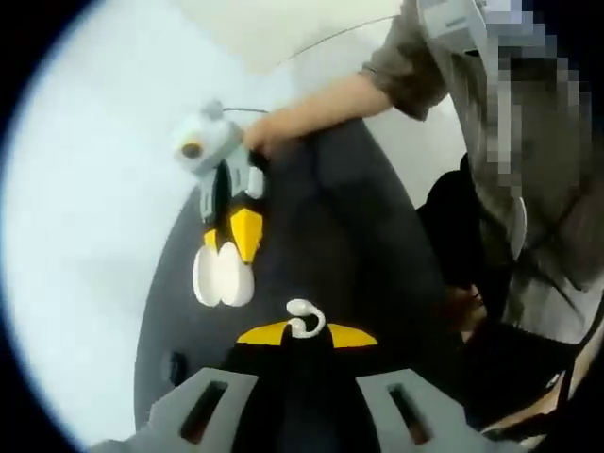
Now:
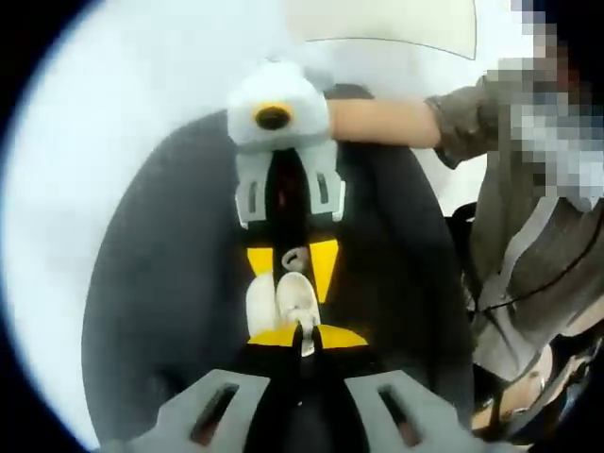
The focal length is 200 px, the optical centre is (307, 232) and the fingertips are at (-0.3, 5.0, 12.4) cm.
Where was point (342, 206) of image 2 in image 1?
[253, 184]
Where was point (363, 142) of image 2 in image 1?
[306, 132]
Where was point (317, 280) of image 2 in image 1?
[239, 242]
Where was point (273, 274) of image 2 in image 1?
[216, 246]
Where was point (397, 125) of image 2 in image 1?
[336, 106]
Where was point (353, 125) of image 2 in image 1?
[290, 124]
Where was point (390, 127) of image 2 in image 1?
[328, 110]
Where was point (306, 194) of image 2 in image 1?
[230, 186]
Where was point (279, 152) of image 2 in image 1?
[219, 164]
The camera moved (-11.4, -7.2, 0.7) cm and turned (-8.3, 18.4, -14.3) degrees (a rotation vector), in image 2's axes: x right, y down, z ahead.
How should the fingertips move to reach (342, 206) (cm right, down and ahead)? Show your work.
In image 1: (253, 184)
Lens distortion: small
With the camera's turn undone = (253, 184) rotated by (8.3, -18.4, 14.3) degrees = (191, 118)
Parallax in x = 191 - 342 = -151 px
Pixels from centre = 191 - 307 = -116 px
Depth = (focal length * move right - pixels from centre * move ahead) / parallax = (200 * (-11.4) - (-116) * 0.7) / (-151) = (-2280 - (-81.2)) / (-151) = -2198.8 / (-151) = 14.6 cm
Right of the camera = (x - centre x) * depth / focal length = (342 - 307) * 14.6 / 200 = 2.6 cm
Down from the camera = (y - centre y) * depth / focal length = (206 - 232) * 14.6 / 200 = -1.9 cm
From the fingertips = (right, down, depth) - fingertips = (2.6, -1.9, 14.6) - (-0.3, 5.0, 12.4) = (2.9, -6.9, 2.2) cm
Is that point where the fingertips would close? no
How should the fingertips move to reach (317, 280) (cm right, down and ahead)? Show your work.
In image 1: (239, 242)
Lens distortion: small
With the camera's turn undone = (239, 242) rotated by (8.3, -18.4, 14.3) degrees = (158, 182)
Parallax in x = 158 - 317 = -159 px
Pixels from centre = 158 - 307 = -149 px
Depth = (focal length * move right - pixels from centre * move ahead) / parallax = (200 * (-11.4) - (-149) * 0.7) / (-159) = (-2280 - (-104.3)) / (-159) = -2175.7 / (-159) = 13.7 cm
Right of the camera = (x - centre x) * depth / focal length = (317 - 307) * 13.7 / 200 = 0.7 cm
Down from the camera = (y - centre y) * depth / focal length = (280 - 232) * 13.7 / 200 = 3.3 cm
From the fingertips = (right, down, depth) - fingertips = (0.7, 3.3, 13.7) - (-0.3, 5.0, 12.4) = (1.0, -1.7, 1.3) cm
Is that point where the fingertips would close? maybe
